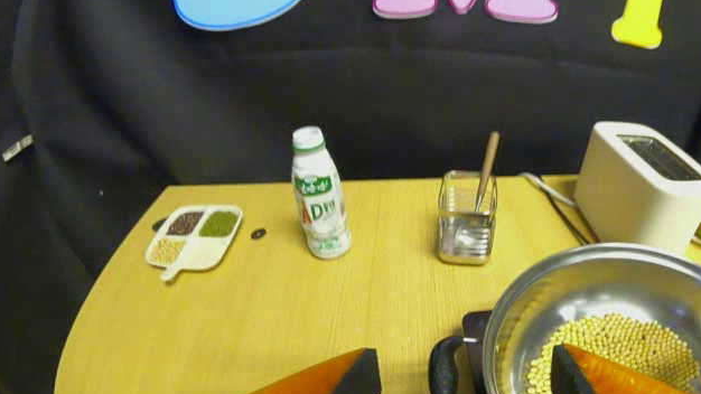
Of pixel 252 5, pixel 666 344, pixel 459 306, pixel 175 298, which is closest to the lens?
pixel 666 344

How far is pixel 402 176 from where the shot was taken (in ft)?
2.580

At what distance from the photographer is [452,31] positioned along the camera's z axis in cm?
59.3

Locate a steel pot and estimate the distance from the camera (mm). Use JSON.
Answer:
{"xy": [629, 308], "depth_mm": 263}

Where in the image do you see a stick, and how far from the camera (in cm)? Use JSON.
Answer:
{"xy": [487, 161], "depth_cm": 48.1}

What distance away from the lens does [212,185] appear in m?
0.780

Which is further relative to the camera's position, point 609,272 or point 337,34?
point 337,34

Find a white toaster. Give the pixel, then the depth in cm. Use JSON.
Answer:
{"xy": [646, 185], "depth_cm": 32.0}

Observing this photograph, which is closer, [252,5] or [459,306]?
[459,306]

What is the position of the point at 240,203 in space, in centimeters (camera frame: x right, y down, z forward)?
(-22.0, 1.4, 68.8)

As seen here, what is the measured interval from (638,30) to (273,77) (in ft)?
2.526

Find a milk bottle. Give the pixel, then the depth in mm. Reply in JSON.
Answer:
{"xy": [320, 194], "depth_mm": 461}

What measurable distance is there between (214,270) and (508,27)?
0.708 m

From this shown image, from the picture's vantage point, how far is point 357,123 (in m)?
0.717

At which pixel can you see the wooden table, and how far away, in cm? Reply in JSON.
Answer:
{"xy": [249, 331], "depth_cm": 41.5}

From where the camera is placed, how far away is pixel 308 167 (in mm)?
444

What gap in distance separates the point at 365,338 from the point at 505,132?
22.18 inches

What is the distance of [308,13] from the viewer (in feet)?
1.915

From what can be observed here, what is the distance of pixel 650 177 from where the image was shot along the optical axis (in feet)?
1.043

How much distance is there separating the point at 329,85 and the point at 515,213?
0.441 m

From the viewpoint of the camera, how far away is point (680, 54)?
507 mm

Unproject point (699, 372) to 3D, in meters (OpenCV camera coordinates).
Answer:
(0.302, 0.199, 0.174)
